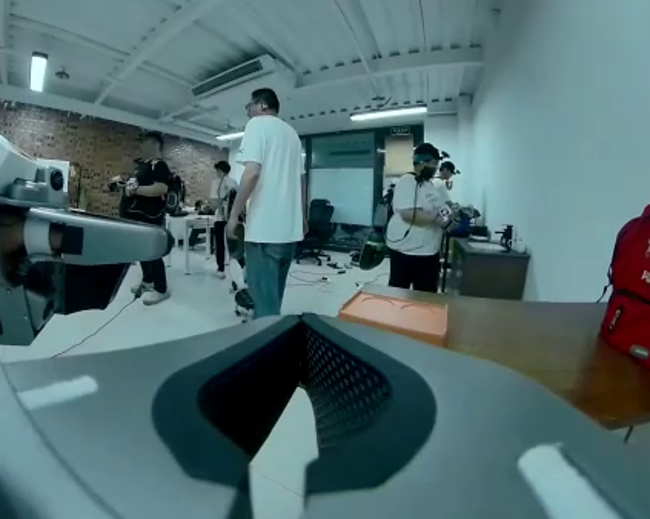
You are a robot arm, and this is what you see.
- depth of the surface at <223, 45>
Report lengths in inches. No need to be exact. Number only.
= 71
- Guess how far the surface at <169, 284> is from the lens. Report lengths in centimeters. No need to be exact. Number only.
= 247
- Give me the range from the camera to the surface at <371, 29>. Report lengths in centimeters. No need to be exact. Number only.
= 167
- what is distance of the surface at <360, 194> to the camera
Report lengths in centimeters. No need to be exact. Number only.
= 438
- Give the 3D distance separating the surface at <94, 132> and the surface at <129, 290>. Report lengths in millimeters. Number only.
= 3203
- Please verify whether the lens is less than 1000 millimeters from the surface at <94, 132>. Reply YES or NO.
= NO
